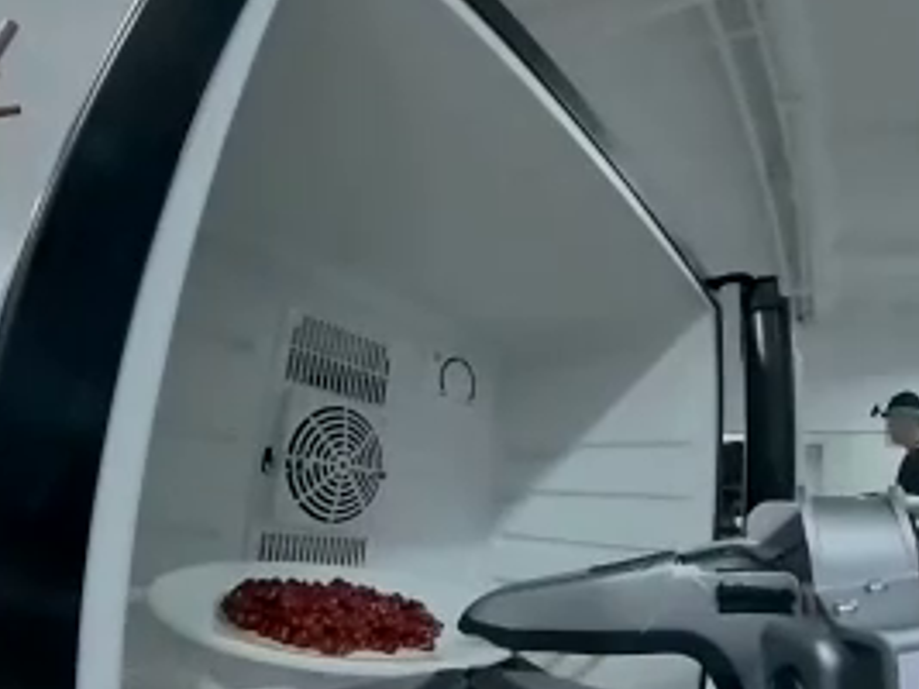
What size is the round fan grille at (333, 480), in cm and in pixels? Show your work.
Real span ≈ 7.9 cm
Endpoints: (333, 408), (333, 521)
Apparent span = 521 - 408 = 113 px
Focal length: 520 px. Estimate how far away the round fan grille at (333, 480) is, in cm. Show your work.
Depth = focal length * real span / apparent span = 520 * 7.9 / 113 = 36.4 cm
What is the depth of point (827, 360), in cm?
433.2
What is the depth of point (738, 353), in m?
0.376
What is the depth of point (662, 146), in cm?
292.9
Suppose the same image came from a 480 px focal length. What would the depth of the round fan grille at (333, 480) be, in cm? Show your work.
Depth = focal length * real span / apparent span = 480 * 7.9 / 113 = 33.6 cm
